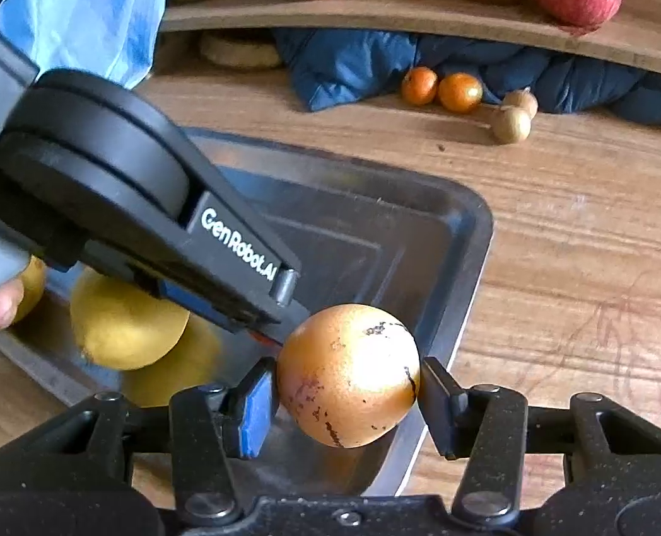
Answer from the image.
**Question:** what depth is the shelf located at 658,29 at
Answer in centimeters. Roughly is fine. Answer in JSON.
**Answer:** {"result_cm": 28}

**Question:** Camera distance of the orange fruit located at 349,381 in centimeters? Roughly is fine. Answer in JSON.
**Answer:** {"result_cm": 12}

**Question:** Say the depth of the spot at 274,313. Answer in centimeters. Roughly is fine. Answer in JSON.
**Answer:** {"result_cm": 12}

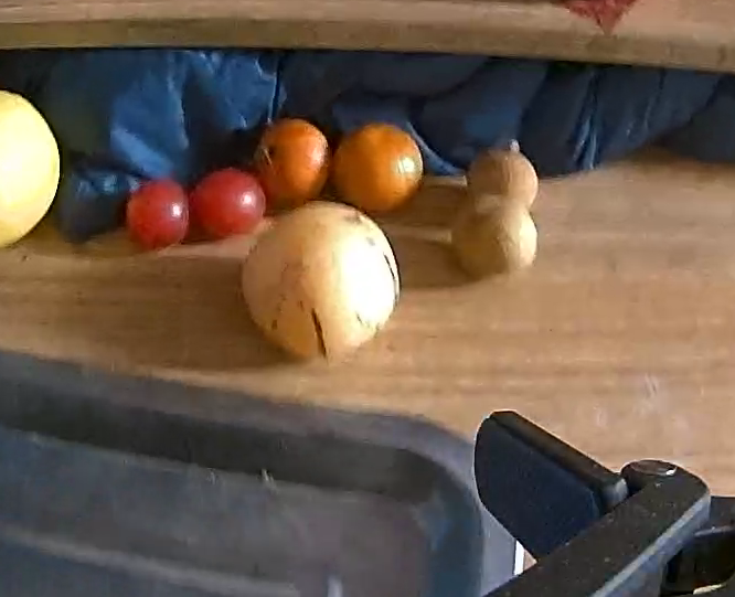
**Question:** what depth is the shelf located at 310,8 at
Answer in centimeters. Roughly is fine. Answer in JSON.
**Answer:** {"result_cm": 27}

**Question:** Camera distance of the spot at 29,336 in centimeters? Roughly is fine. Answer in JSON.
**Answer:** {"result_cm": 26}

**Question:** Say the depth of the metal tray located at 89,433. Answer in centimeters. Roughly is fine. Answer in JSON.
**Answer:** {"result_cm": 23}

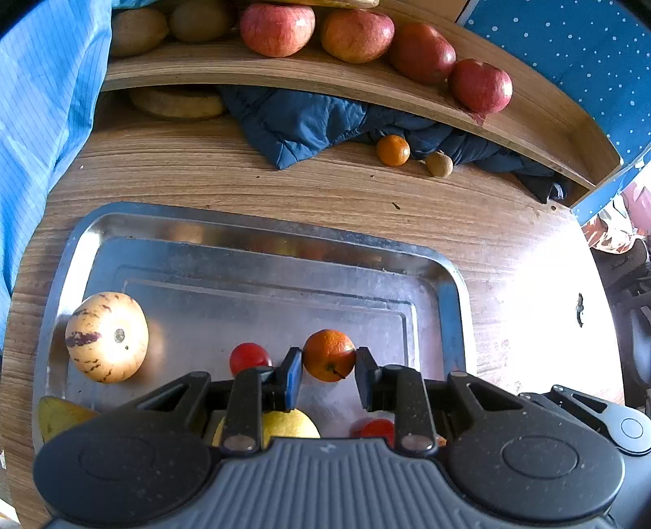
**Question:** what depth is the wooden counter located at 366,191 at
Answer in centimeters. Roughly is fine. Answer in JSON.
**Answer:** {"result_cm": 25}

**Question:** Camera distance of the pale striped round melon-like fruit located at 106,336 in centimeters? Roughly is fine. Answer in JSON.
**Answer:** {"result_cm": 12}

**Question:** Say the depth of the small brown fruit located at 440,163. Answer in centimeters. Roughly is fine. Answer in JSON.
**Answer:** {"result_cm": 27}

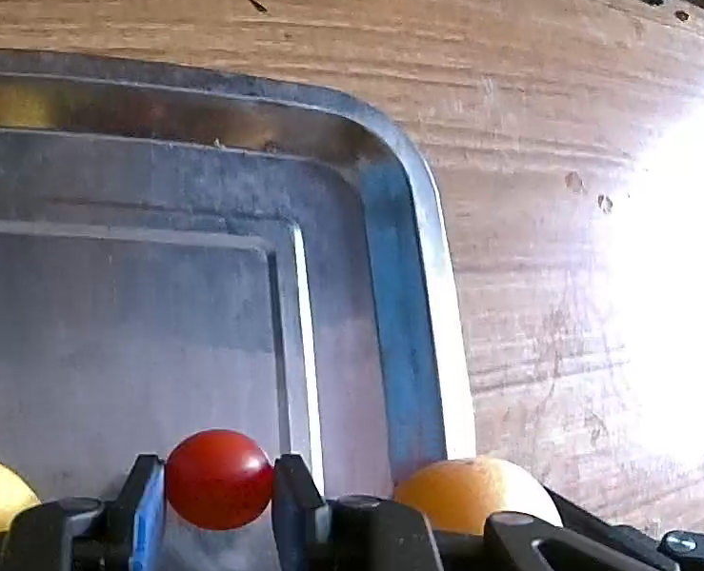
**Question:** what depth is the cherry tomato located at 219,479 at
Answer in centimeters. Roughly is fine. Answer in JSON.
**Answer:** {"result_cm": 13}

**Question:** Camera distance of the spot at 132,165 in centimeters? Roughly is fine. Answer in JSON.
**Answer:** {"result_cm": 20}

**Question:** Say the depth of the spot at 69,353. Answer in centimeters. Roughly is fine. Answer in JSON.
**Answer:** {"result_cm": 17}

